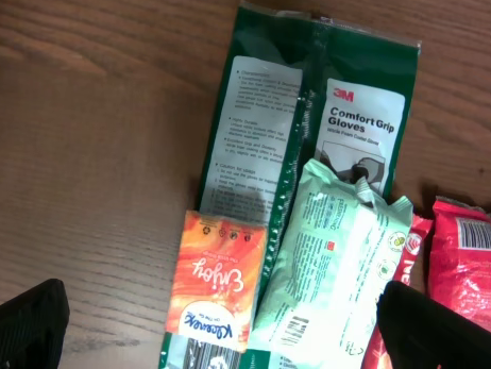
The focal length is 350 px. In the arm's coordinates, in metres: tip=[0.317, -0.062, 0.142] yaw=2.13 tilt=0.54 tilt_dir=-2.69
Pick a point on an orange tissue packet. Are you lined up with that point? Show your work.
Orange tissue packet: at (221, 253)
Going straight down, the gripper lands at: (206, 250)
Offset right in the picture ≈ 0.008 m
Offset up in the picture ≈ -0.002 m
Picture right, in the arm's axes = (cos(yaw), sin(yaw)) = (cos(2.13), sin(2.13)) = (-0.531, 0.848)
Picture up, in the arm's axes = (-sin(yaw), cos(yaw)) = (-0.848, -0.531)
Move = offset right * picture right + offset up * picture up = 0.008 * (-0.531, 0.848) + (-0.002) * (-0.848, -0.531) = (-0.003, 0.008) m
Target = tip + move = (0.317, -0.062) + (-0.003, 0.008) = (0.314, -0.054) m
Distance to move = sqrt((-0.003)^2 + 0.008^2) = 0.009 m
Lined up (within 0.02 m)? 0.009 < 0.02, so yes
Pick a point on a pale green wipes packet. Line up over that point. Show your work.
Pale green wipes packet: at (349, 230)
Going straight down, the gripper lands at: (206, 250)
Offset right in the picture ≈ 0.088 m
Offset up in the picture ≈ 0.012 m
Picture right, in the arm's axes = (cos(yaw), sin(yaw)) = (cos(2.13), sin(2.13)) = (-0.531, 0.848)
Picture up, in the arm's axes = (-sin(yaw), cos(yaw)) = (-0.848, -0.531)
Move = offset right * picture right + offset up * picture up = 0.088 * (-0.531, 0.848) + 0.012 * (-0.848, -0.531) = (-0.057, 0.068) m
Target = tip + move = (0.317, -0.062) + (-0.057, 0.068) = (0.260, 0.006) m
Distance to move = sqrt((-0.057)^2 + 0.068^2) = 0.089 m
Lined up before moving (within 0.02 m)? 0.089 >= 0.02, so no
